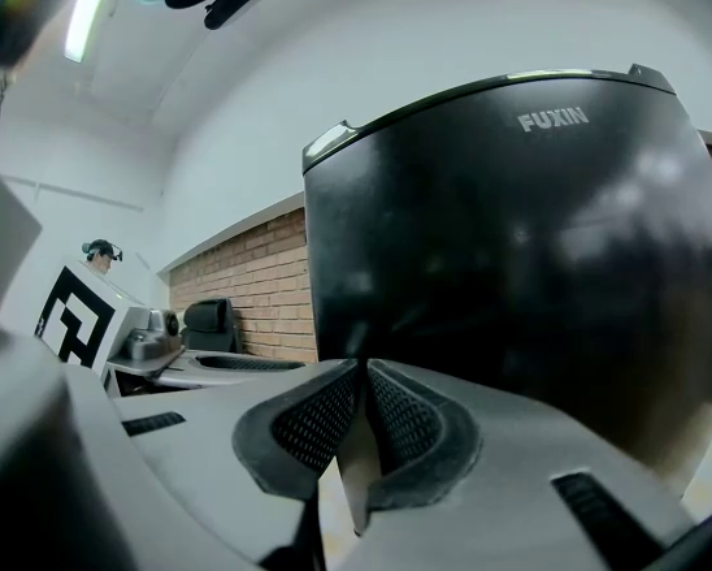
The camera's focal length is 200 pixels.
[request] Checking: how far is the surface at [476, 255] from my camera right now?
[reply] Around 4.2 in.
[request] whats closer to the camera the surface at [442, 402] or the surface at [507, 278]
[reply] The surface at [442, 402].
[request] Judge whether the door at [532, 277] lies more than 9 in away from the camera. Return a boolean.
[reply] False
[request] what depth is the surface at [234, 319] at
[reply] Around 35.8 in.
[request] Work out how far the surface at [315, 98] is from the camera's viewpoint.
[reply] Around 23.5 in.
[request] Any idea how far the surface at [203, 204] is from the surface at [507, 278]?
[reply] Around 57.7 in.
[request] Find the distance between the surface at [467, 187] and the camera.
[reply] Around 3.9 in.
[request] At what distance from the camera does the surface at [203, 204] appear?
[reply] Around 39.2 in.
